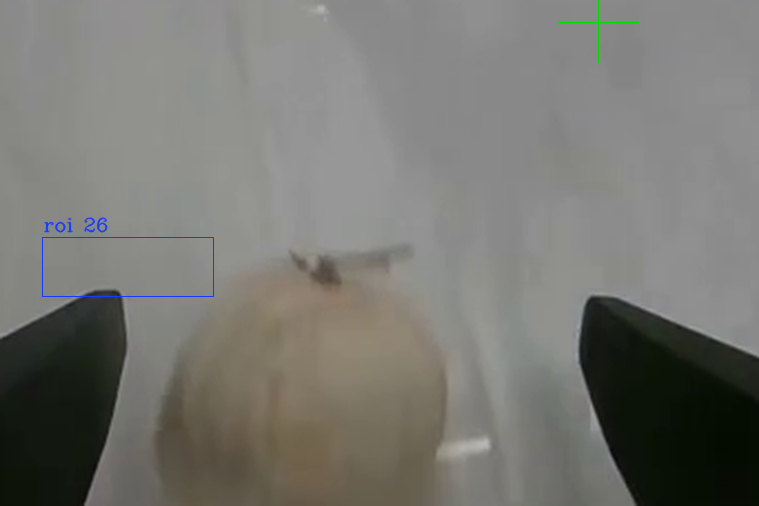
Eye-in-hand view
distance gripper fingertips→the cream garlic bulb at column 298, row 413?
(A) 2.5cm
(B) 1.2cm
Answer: A
